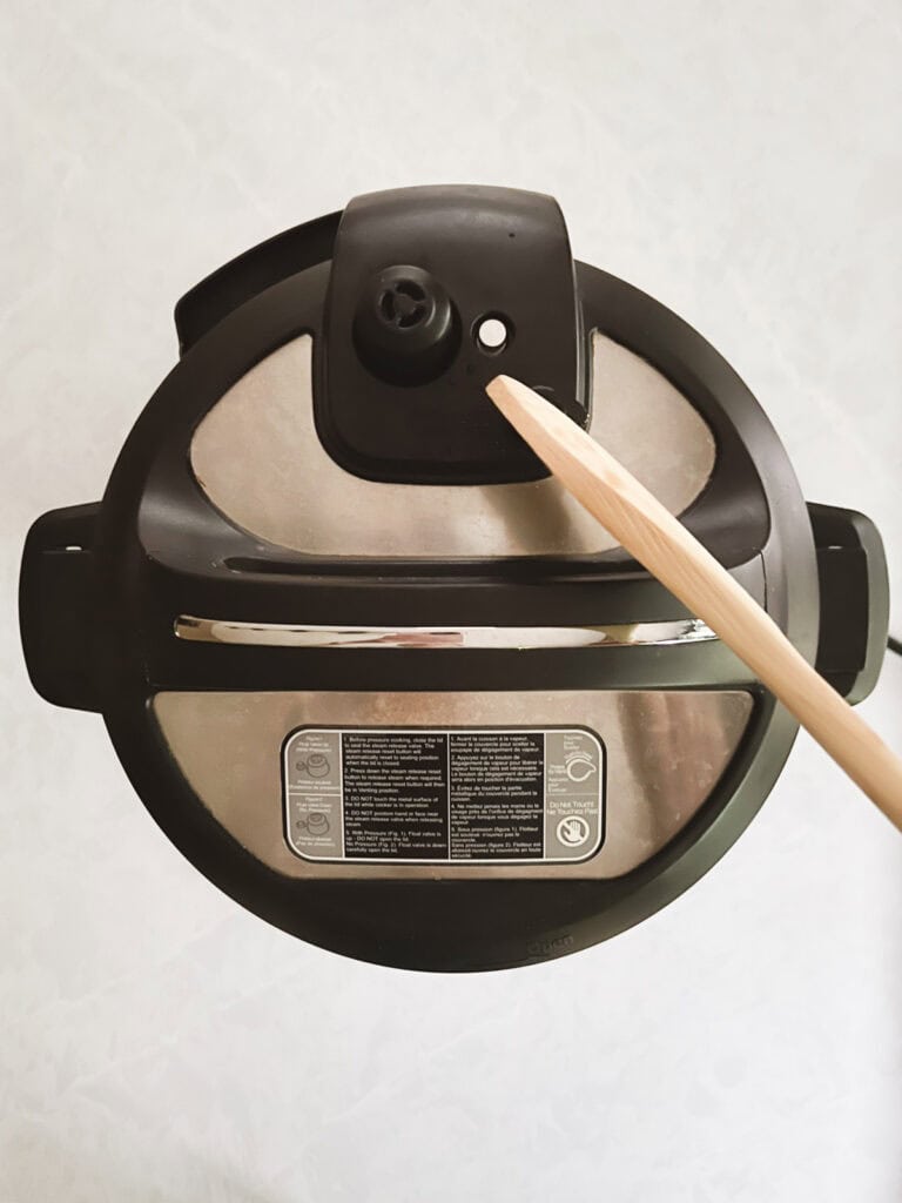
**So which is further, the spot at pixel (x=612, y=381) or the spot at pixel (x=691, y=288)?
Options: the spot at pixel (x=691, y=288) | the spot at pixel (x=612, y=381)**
the spot at pixel (x=691, y=288)

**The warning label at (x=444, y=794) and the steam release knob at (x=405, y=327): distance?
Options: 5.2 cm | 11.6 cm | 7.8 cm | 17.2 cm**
17.2 cm

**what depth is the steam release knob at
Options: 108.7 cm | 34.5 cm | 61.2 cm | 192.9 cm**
61.2 cm

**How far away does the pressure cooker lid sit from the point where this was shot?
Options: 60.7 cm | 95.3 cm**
60.7 cm

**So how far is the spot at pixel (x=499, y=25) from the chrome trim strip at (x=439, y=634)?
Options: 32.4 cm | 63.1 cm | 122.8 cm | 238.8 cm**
32.4 cm

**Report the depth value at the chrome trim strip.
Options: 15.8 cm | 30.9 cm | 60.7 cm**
60.7 cm

